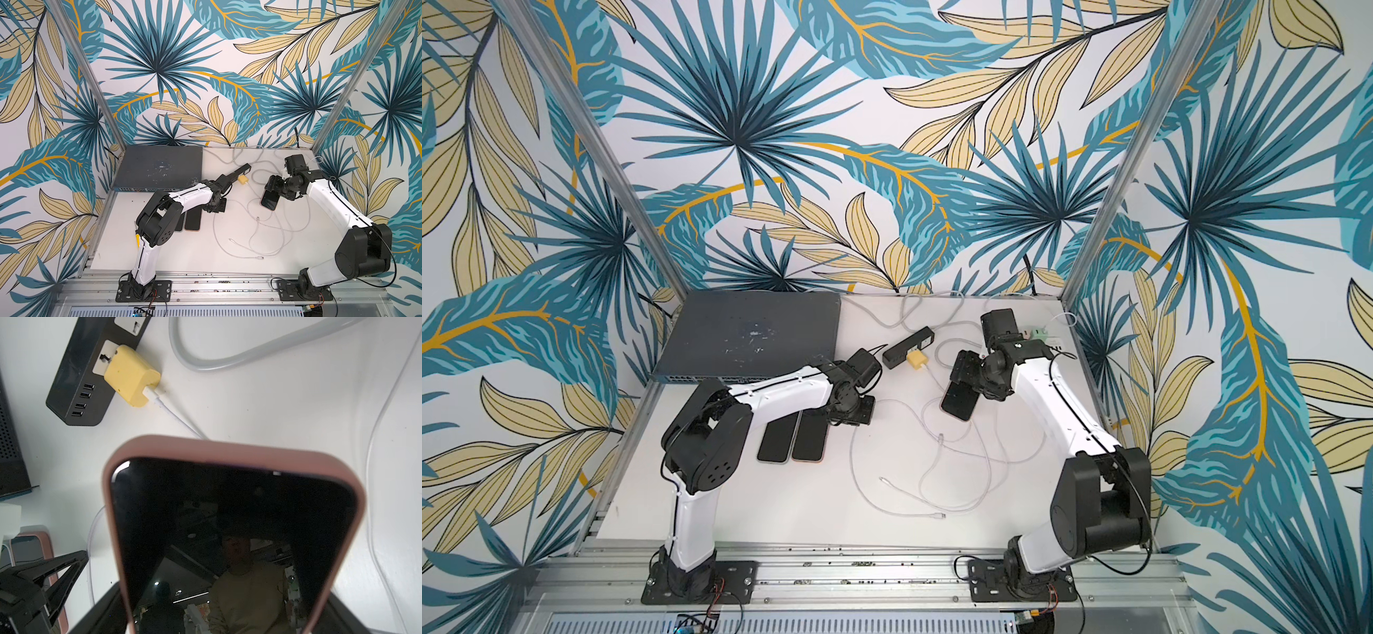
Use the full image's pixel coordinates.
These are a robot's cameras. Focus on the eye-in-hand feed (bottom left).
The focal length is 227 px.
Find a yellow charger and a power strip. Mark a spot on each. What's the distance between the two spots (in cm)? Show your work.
Yellow charger: pixel (132, 381), depth ≈ 22.9 cm
Power strip: pixel (105, 344), depth ≈ 22.2 cm
Gap in the image plane ≈ 3.9 cm
Depth gap = 22.9 - 22.2 = 0.7 cm
Total distance = sqrt(gap in the image plane^2 + depth gap^2) = sqrt(3.9^2 + 0.7^2) = 4.0 cm
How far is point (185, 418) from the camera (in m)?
0.245
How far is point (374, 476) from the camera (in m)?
0.193
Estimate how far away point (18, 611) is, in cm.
18.5
